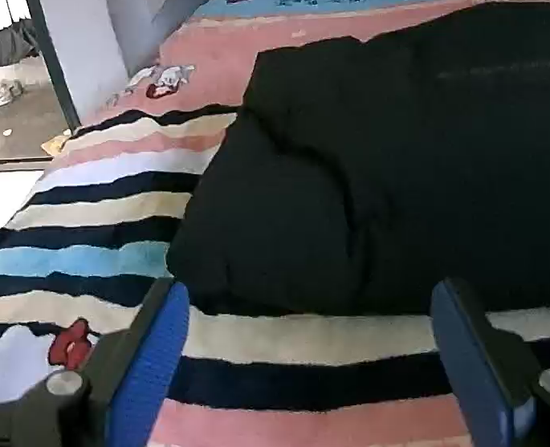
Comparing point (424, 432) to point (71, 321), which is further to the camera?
point (71, 321)

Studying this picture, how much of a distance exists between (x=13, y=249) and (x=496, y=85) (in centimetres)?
52.1

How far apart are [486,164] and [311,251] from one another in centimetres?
12.1

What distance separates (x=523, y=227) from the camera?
0.277 m

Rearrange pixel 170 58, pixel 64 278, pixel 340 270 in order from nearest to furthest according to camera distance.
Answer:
1. pixel 340 270
2. pixel 64 278
3. pixel 170 58

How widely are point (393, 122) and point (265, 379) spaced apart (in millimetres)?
188

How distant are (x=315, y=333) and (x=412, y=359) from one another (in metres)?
0.069

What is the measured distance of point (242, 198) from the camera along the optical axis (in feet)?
1.063

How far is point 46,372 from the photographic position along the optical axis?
34.5 centimetres

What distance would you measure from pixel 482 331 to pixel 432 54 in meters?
0.323

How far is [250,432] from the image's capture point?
28.1cm

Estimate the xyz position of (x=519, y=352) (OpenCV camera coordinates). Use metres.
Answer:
(0.046, 0.026, 0.083)

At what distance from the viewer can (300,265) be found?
304mm

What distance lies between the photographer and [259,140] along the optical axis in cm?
38.2

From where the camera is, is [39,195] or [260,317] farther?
[39,195]

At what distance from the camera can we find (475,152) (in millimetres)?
284

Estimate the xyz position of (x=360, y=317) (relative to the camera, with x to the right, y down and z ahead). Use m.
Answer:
(0.058, 0.066, 0.337)

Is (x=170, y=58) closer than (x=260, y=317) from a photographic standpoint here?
No

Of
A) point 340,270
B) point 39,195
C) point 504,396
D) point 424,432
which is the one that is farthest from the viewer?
point 39,195

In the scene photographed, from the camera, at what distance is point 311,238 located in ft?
0.991

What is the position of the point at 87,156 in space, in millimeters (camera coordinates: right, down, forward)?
(-265, -87, 655)

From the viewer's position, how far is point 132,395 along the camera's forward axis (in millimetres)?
85

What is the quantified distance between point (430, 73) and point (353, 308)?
0.586 feet
